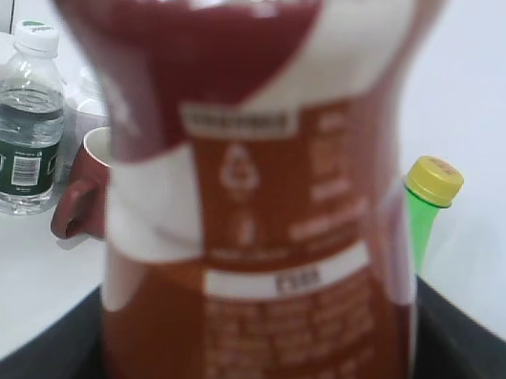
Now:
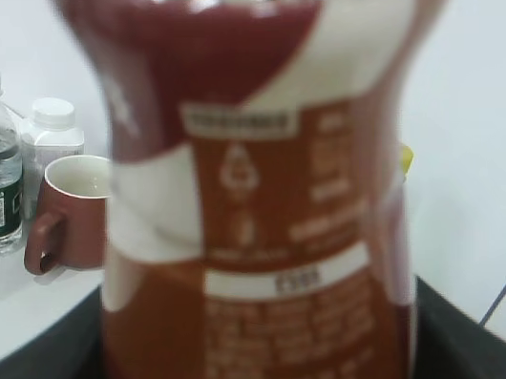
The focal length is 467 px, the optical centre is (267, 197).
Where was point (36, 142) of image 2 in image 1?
[79, 108]
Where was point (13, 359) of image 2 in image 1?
on the gripper
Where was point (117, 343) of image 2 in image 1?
on the gripper
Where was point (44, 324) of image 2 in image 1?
[61, 287]
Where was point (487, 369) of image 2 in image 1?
on the gripper
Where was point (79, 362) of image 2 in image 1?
on the gripper
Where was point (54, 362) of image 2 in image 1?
on the gripper
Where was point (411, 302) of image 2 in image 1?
on the gripper
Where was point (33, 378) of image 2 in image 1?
on the gripper
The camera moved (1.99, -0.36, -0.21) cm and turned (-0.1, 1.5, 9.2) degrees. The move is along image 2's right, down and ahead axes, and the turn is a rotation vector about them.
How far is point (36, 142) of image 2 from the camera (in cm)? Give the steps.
Match in image 1: (79, 108)
Lens distortion: small
With the camera's turn undone = (79, 108) rotated by (0.1, -1.5, -9.2) degrees = (53, 139)
Shift in x = 53 - 36 = 17 px
Pixels from centre = 53 - 267 = -214 px
Depth = (focal length · move right - pixels from centre · move ahead) / shift = (467 · 1.99 - (-214) · (-0.21)) / 17 = (929.33 - 44.94) / 17 = 884.39 / 17 = 52.0 cm
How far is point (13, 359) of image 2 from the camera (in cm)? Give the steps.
Match in image 1: it moves with the camera, so can't triangulate
Depth by eye ≈ 7.6 cm
